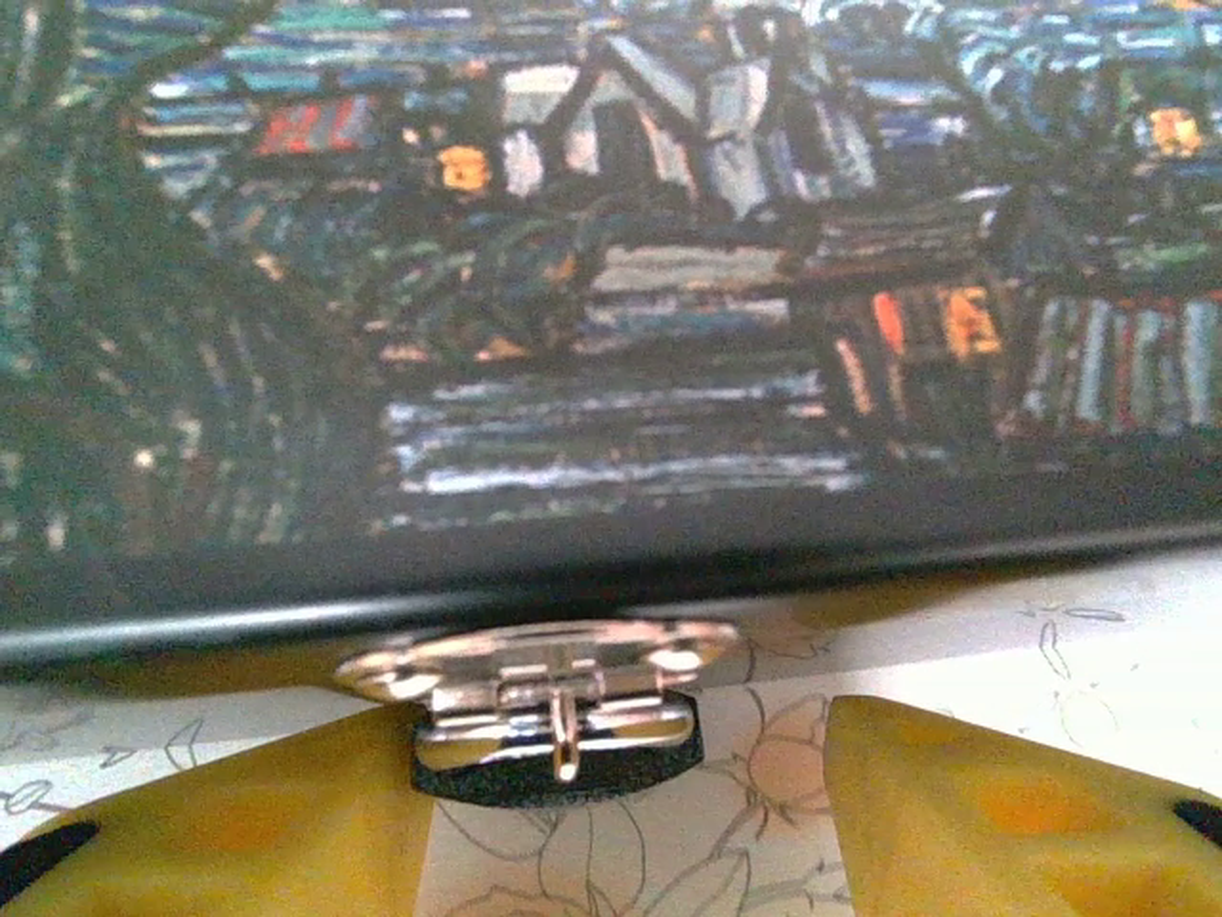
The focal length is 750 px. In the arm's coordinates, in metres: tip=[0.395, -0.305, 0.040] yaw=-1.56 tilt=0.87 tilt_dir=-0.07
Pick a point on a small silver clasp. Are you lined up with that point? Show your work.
Small silver clasp: pixel (545, 669)
Spot straight below the gripper: (631, 732)
Error right in the picture ≈ -0.011 m
Error up in the picture ≈ 0.004 m
Picture right, in the arm's axes = (cos(yaw), sin(yaw)) = (cos(-1.56), sin(-1.56)) = (0.011, -1.000)
Picture up, in the arm's axes = (-sin(yaw), cos(yaw)) = (1.000, 0.011)
Move = error right · picture right + error up · picture up = -0.011 · (0.011, -1.000) + 0.004 · (1.000, 0.011) = (0.004, 0.011) m
New position = tip + move = (0.395, -0.305) + (0.004, 0.011) = (0.399, -0.294) m
Distance to move = √(0.004² + 0.011²) = 0.012 m
Lined up (within 0.02 m)? 0.012 < 0.02, so yes
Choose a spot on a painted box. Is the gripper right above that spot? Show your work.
Painted box: pixel (611, 287)
Spot straight below the gripper: (631, 732)
Error right in the picture ≈ -0.006 m
Error up in the picture ≈ 0.032 m
Picture right, in the arm's axes = (cos(yaw), sin(yaw)) = (cos(-1.56), sin(-1.56)) = (0.011, -1.000)
Picture up, in the arm's axes = (-sin(yaw), cos(yaw)) = (1.000, 0.011)
Move = error right · picture right + error up · picture up = -0.006 · (0.011, -1.000) + 0.032 · (1.000, 0.011) = (0.032, 0.006) m
New position = tip + move = (0.395, -0.305) + (0.032, 0.006) = (0.427, -0.299) m
Distance to move = √(0.032² + 0.006²) = 0.033 m
Lined up (within 0.02 m)? 0.033 ≥ 0.02, so no
